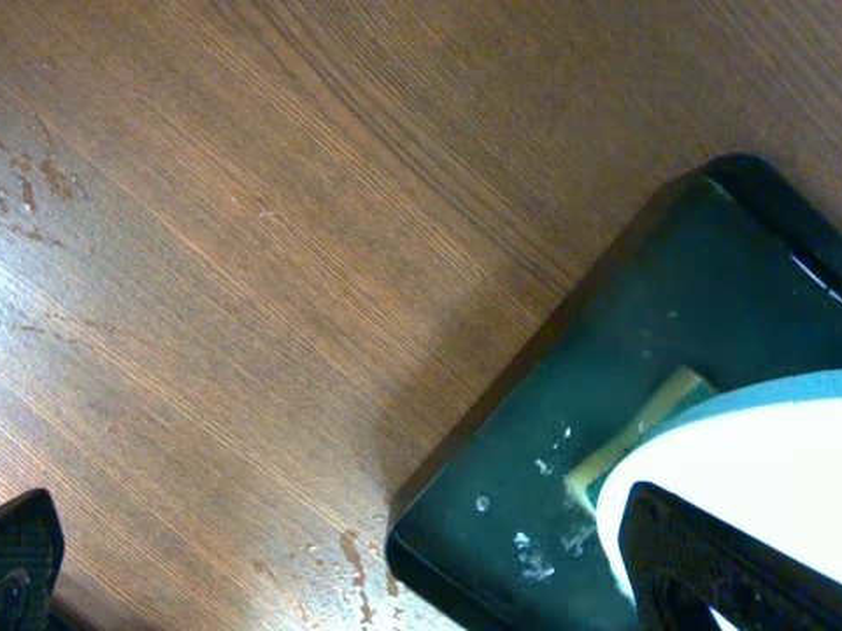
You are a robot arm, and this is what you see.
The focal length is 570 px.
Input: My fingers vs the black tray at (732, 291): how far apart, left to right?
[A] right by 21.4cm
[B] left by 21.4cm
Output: A
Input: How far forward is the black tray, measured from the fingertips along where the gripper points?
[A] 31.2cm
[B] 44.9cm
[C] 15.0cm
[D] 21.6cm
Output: D
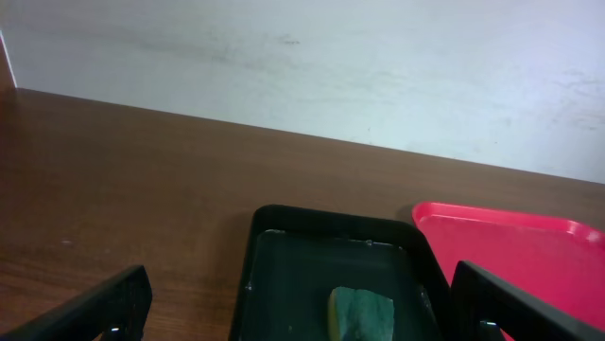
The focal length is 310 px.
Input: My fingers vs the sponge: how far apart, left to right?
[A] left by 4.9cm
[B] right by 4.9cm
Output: B
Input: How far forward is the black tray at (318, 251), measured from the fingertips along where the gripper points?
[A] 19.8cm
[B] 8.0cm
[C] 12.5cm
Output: A
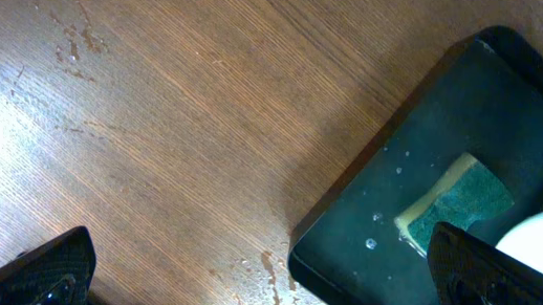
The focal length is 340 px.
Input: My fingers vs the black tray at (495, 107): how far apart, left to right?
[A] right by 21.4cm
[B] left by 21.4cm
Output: A
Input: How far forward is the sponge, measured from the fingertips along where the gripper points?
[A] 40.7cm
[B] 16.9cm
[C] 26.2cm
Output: B
